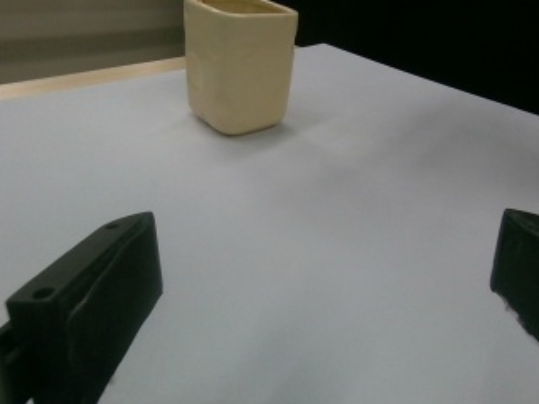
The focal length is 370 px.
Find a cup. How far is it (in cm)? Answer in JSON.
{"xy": [241, 31], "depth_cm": 29.2}
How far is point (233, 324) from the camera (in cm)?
19.3
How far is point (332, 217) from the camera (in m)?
0.275
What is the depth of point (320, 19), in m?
1.087
